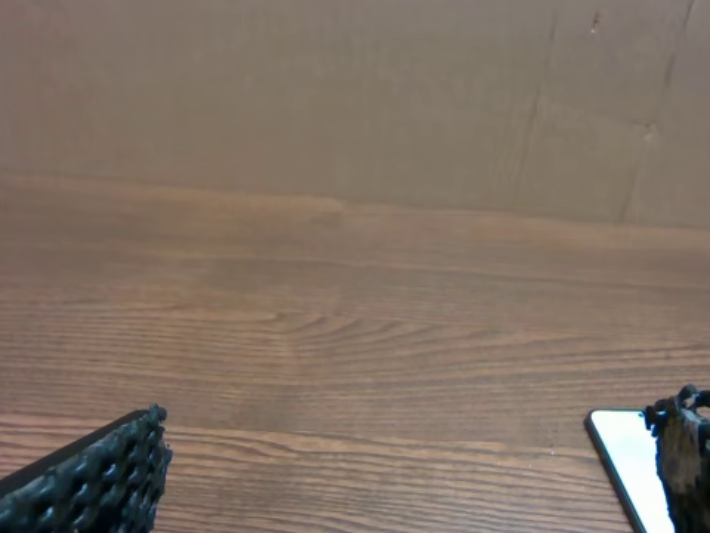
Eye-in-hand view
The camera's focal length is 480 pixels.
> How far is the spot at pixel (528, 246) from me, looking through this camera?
0.528 m
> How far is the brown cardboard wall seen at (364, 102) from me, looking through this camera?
0.568 m
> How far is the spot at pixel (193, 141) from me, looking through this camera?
0.609 m
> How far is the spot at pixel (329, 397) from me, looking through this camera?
0.326 m
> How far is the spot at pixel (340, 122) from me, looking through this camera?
0.581 m
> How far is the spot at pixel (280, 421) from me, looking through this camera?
0.308 m
